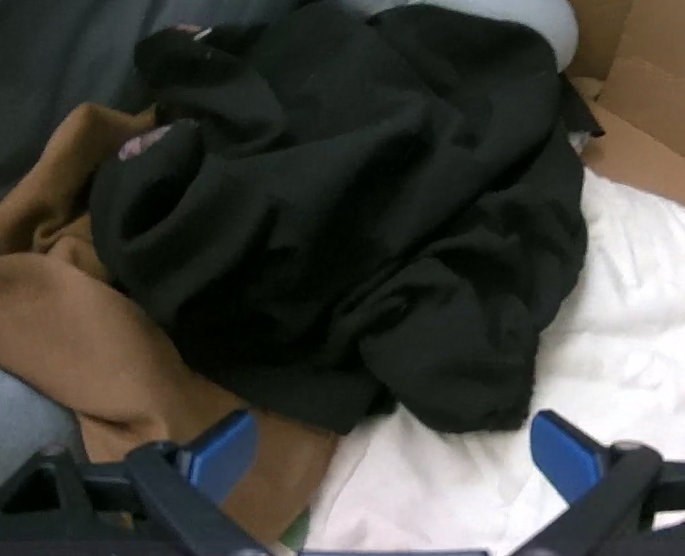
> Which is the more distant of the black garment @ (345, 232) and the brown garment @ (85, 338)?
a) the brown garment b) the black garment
b
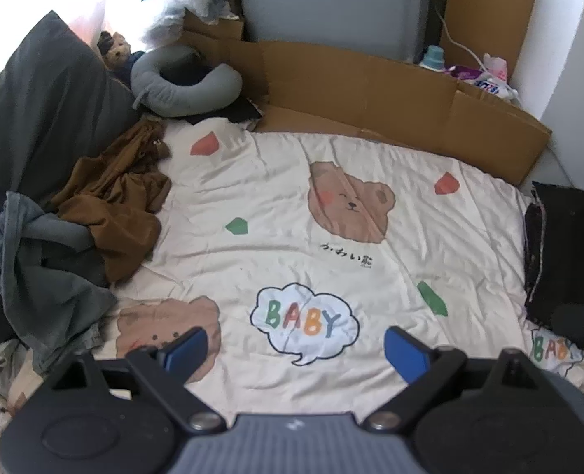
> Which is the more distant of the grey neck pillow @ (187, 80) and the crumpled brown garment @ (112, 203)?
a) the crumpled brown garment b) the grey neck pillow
b
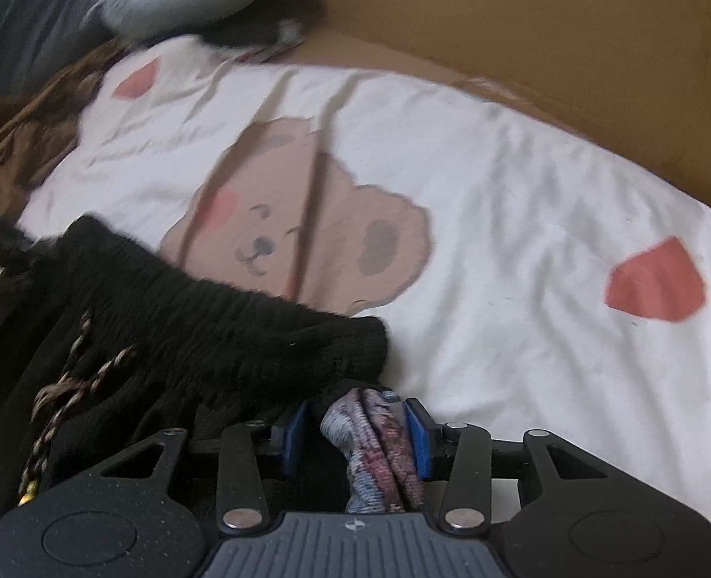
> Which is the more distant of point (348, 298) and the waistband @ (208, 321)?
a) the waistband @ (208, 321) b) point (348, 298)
b
